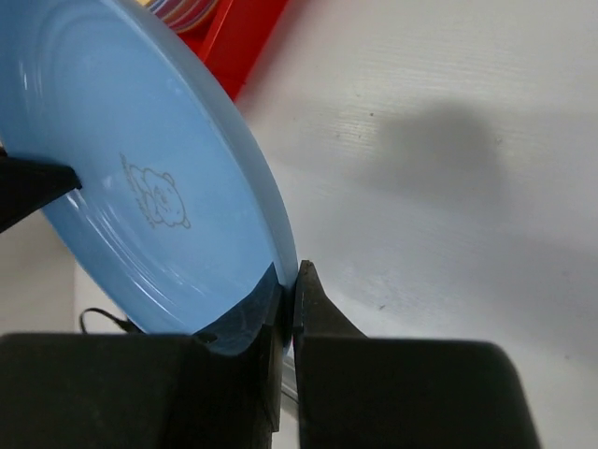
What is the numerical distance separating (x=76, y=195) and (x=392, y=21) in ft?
0.912

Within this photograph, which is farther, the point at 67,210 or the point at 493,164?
the point at 493,164

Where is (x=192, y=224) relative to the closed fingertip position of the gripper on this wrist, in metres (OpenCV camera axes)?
(-0.049, -0.018, 0.027)

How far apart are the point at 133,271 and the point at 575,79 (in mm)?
313

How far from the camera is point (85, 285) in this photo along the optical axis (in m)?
0.709

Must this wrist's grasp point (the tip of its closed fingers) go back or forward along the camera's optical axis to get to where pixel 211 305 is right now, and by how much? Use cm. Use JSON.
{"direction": "forward", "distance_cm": 4.6}

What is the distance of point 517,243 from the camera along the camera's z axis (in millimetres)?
275

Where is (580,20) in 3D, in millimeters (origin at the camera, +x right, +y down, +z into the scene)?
(179, -132, 238)

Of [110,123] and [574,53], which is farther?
[574,53]

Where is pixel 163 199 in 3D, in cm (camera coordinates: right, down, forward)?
(-7.1, -1.1, 18.1)

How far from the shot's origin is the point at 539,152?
0.852 ft

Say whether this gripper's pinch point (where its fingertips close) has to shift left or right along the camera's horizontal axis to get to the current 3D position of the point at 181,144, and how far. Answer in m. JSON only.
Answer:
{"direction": "left", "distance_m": 0.046}

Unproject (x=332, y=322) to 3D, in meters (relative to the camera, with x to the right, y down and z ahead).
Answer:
(0.006, 0.023, 0.084)

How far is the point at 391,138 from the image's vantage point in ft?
1.057

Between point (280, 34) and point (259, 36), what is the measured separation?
2.3cm

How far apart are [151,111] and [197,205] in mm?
44

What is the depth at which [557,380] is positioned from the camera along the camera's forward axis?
0.270 meters

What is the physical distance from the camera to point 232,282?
0.178 meters

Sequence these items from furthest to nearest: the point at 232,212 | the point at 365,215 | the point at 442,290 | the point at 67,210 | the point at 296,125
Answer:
the point at 296,125 → the point at 365,215 → the point at 442,290 → the point at 67,210 → the point at 232,212

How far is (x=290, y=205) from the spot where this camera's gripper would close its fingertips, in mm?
250

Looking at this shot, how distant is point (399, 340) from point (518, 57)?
0.297 meters

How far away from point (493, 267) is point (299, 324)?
0.825 feet

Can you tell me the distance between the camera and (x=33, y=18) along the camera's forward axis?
15.1 cm

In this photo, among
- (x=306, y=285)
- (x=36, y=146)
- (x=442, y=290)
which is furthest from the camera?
(x=442, y=290)

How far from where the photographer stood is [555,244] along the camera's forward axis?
260 millimetres

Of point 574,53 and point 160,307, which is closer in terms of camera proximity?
point 160,307

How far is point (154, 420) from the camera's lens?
0.030 meters
